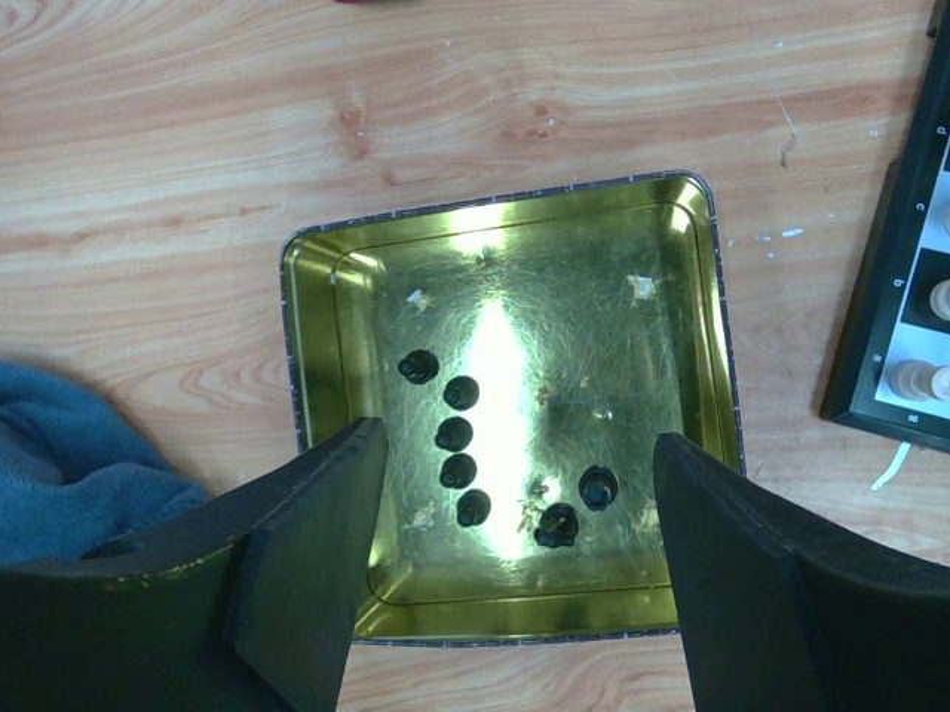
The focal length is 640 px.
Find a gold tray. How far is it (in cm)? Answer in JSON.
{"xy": [554, 288], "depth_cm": 29.0}
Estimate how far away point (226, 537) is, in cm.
7.9
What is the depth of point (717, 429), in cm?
25.8
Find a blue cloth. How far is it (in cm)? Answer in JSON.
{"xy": [21, 475], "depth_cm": 26.4}
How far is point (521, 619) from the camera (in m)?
0.266
